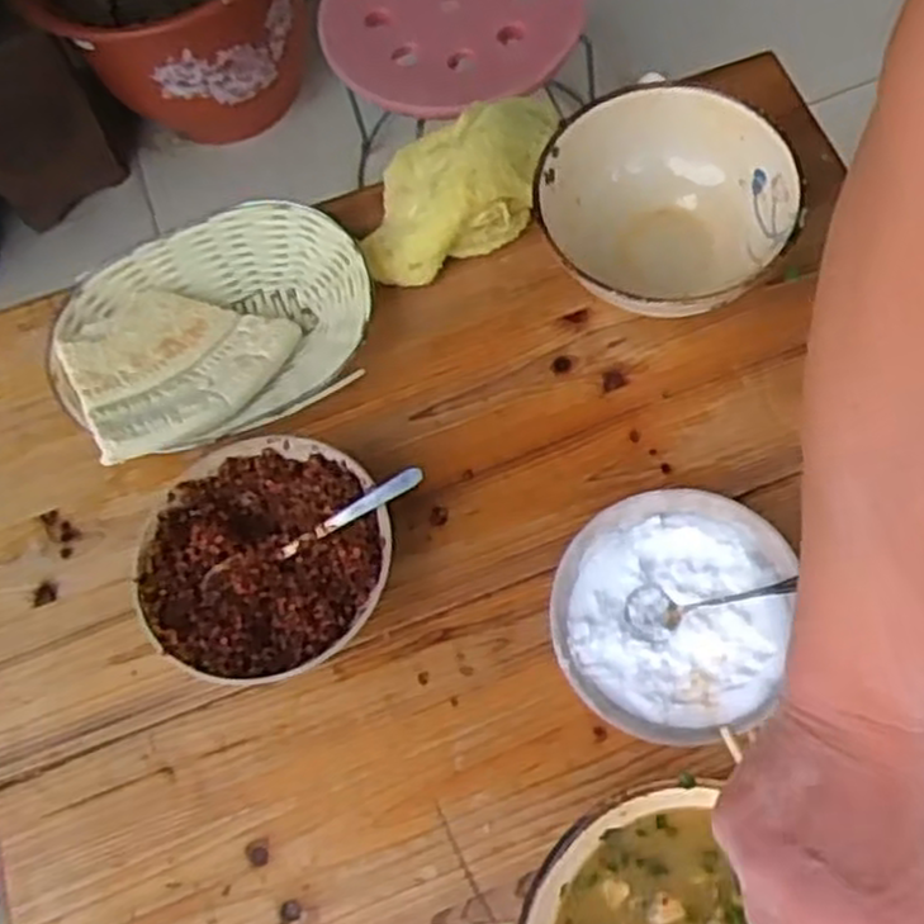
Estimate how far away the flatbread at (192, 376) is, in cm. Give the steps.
Opposite edges: (87, 429), (298, 324)
Actual size: about 15.8 cm
Size in pixels = sqrt((298 - 87)^2 + (429 - 324)^2) = 236 px
Focal length: about 970 px
Depth = focal length * actual size / size in pixels = 970 * 15.8 / 236 = 64.9 cm
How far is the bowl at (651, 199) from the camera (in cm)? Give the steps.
Opposite edges: (534, 199), (802, 199)
Actual size: about 18.1 cm
Size in pixels = 802 - 534 = 268 px
Depth = focal length * actual size / size in pixels = 970 * 18.1 / 268 = 65.5 cm
